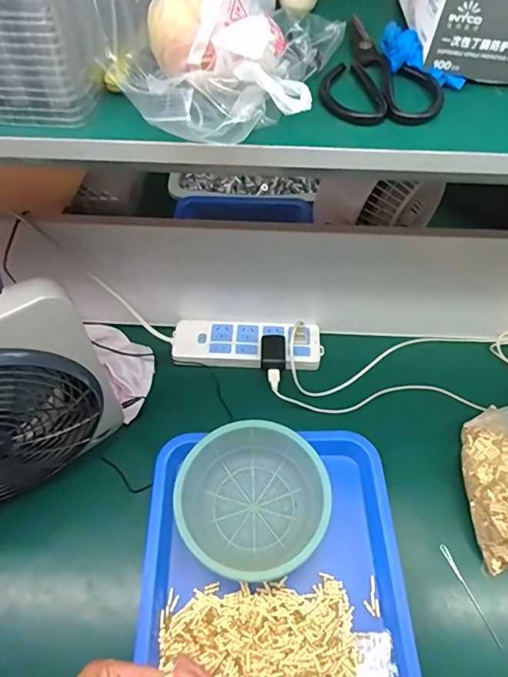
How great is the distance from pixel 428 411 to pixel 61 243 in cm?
59.5

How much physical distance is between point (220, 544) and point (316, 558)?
4.86 inches

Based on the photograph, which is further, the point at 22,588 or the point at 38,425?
the point at 22,588

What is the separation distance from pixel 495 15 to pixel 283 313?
1.708ft

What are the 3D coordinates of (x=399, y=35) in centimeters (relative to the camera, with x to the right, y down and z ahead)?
(12.7, -26.5, 40.6)

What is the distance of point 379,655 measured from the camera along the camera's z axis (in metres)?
0.52

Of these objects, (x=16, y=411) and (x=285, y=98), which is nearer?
(x=285, y=98)

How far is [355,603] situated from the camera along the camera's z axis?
0.56 metres

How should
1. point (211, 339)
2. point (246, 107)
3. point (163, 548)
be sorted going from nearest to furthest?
point (246, 107) < point (163, 548) < point (211, 339)

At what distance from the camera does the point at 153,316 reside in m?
0.82

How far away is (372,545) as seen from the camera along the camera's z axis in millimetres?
595

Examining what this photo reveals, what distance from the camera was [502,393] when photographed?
744 mm

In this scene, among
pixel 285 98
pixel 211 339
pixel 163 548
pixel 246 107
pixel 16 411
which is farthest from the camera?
pixel 211 339

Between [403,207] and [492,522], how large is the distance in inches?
17.06

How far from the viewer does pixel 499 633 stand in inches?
21.40

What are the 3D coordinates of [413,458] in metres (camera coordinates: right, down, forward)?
(0.229, 0.171, 0.666)

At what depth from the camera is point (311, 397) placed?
2.379 feet

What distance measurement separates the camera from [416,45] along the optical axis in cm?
40.1

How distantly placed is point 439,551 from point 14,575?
0.58 meters

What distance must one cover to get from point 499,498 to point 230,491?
34.3 centimetres

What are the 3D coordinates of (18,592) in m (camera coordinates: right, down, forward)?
(-0.323, 0.348, 0.636)

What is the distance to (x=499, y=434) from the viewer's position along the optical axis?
2.127ft

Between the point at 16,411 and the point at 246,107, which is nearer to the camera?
the point at 246,107
